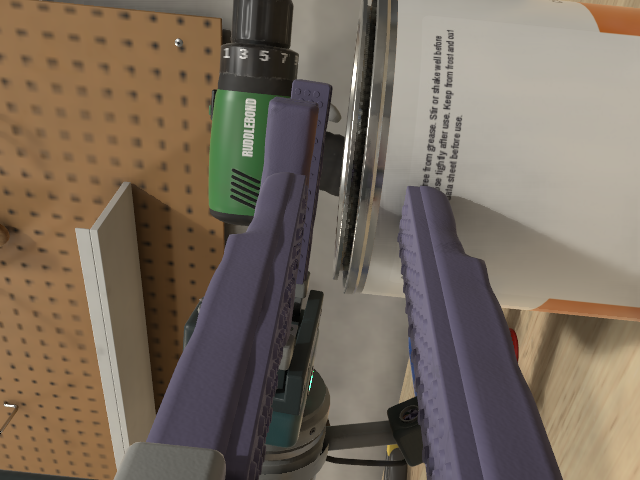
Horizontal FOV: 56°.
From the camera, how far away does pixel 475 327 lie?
107 millimetres

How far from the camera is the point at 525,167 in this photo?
164 millimetres

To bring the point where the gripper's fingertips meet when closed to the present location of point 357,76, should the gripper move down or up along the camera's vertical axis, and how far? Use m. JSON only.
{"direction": "up", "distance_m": 0.036}

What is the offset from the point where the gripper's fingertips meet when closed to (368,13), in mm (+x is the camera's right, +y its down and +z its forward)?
(6, -61, 19)

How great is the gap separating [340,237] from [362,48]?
0.180ft

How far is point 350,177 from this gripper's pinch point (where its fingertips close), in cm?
0.9

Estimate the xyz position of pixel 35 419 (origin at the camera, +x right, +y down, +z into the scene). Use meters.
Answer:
(-0.416, 0.263, 0.885)

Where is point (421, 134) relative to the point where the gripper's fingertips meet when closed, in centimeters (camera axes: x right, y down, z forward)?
(1.8, -1.9, -0.4)

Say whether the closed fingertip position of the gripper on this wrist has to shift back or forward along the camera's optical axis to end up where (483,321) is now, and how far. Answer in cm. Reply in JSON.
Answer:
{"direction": "back", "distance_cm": 5.9}

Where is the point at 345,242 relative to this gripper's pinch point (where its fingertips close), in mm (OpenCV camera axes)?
(-1, 10, 20)

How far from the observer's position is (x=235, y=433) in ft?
0.27

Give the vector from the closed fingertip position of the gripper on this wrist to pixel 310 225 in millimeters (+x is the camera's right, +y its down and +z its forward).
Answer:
(-14, 2, 126)

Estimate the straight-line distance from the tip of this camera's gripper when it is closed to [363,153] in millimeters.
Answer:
16

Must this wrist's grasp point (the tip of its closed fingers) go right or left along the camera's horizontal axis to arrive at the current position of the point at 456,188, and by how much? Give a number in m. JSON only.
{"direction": "right", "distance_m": 0.028}

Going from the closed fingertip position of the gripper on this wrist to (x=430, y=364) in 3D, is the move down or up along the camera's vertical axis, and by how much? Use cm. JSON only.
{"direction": "down", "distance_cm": 3.1}

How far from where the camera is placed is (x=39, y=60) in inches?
23.02

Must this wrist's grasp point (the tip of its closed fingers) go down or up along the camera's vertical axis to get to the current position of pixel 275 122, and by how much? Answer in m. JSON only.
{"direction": "up", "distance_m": 0.033}

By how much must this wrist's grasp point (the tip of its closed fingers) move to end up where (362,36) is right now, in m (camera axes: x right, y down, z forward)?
(0.003, -0.049, 0.005)
